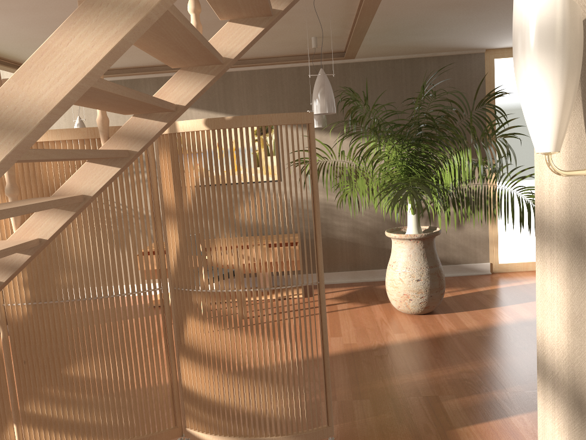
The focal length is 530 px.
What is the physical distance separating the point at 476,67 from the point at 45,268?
4749 millimetres

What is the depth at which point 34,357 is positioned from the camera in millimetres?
2483

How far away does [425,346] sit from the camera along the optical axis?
3864 mm

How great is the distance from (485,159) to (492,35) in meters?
1.30

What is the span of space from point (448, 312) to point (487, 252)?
151 centimetres

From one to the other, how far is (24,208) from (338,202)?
4.28 metres

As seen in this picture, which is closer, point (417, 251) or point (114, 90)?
point (114, 90)

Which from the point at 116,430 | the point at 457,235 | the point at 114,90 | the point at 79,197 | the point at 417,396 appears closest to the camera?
the point at 114,90

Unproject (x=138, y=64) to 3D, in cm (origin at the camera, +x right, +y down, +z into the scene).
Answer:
(-159, -160, 550)

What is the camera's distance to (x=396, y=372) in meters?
3.46

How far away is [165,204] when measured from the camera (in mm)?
2502

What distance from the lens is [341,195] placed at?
18.1ft

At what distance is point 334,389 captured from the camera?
3.28 metres

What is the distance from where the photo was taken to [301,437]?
98.6 inches

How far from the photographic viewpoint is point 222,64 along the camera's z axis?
2116mm

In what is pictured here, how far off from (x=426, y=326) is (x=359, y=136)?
2294 millimetres

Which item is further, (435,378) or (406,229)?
(406,229)

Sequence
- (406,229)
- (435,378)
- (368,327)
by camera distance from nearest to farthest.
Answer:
1. (435,378)
2. (368,327)
3. (406,229)

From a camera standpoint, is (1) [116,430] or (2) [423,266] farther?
(2) [423,266]

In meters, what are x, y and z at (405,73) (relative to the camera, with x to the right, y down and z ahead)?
(1.19, -1.55, 5.60)

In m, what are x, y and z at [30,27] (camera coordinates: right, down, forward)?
(-1.86, -1.37, 3.78)

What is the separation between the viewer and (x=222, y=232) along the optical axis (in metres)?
2.40

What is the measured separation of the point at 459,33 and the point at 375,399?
3.22 m
